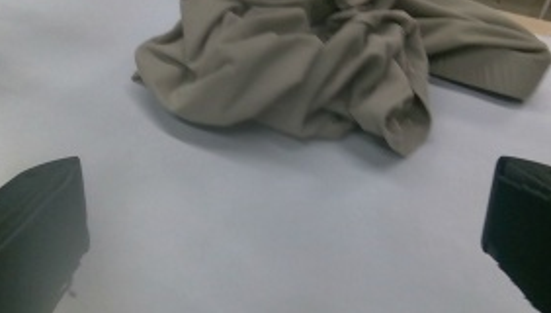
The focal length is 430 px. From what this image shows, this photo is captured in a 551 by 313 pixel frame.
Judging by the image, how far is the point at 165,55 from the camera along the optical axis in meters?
0.256

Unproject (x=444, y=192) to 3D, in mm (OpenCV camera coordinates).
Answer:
(82, 17, 213)

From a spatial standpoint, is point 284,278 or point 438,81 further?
point 438,81

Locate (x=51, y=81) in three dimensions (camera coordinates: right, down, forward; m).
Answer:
(-0.151, -0.051, 0.273)

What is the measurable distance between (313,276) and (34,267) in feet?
0.401

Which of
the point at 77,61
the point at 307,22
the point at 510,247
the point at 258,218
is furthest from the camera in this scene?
the point at 77,61

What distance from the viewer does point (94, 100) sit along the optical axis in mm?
258

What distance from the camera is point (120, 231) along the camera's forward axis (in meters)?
0.180

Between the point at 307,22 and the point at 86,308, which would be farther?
the point at 307,22

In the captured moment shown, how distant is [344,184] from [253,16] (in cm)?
10.2

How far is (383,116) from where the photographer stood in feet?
0.696

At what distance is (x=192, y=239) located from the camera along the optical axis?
7.12 inches

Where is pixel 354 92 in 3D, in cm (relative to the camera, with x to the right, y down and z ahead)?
(4.1, -3.3, 22.5)

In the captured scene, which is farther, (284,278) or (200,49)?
(200,49)

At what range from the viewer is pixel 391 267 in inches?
6.99

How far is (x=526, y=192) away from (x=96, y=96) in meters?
0.243

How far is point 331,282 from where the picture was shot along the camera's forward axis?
0.170m

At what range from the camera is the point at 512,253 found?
0.283 ft

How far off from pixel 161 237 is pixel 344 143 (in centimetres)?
11.3

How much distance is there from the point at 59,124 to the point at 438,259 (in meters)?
0.210

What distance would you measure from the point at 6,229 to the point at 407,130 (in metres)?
0.205

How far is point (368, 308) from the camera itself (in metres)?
0.163

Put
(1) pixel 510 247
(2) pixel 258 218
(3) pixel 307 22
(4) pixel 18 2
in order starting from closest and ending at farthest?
(1) pixel 510 247
(2) pixel 258 218
(3) pixel 307 22
(4) pixel 18 2
